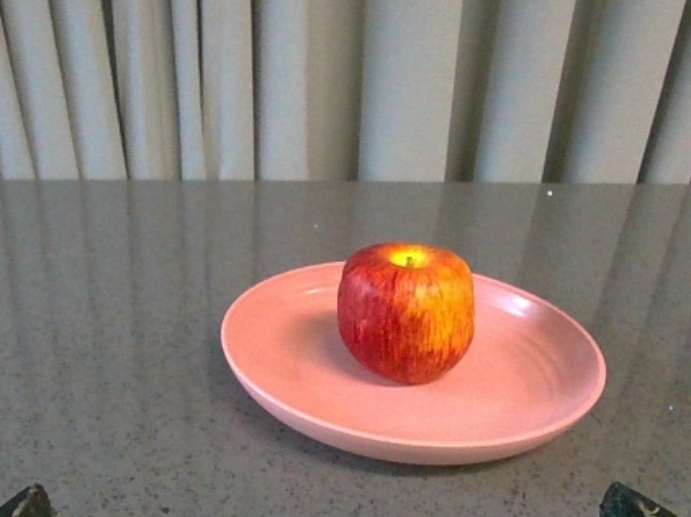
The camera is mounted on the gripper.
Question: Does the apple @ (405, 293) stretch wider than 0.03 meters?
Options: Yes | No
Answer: Yes

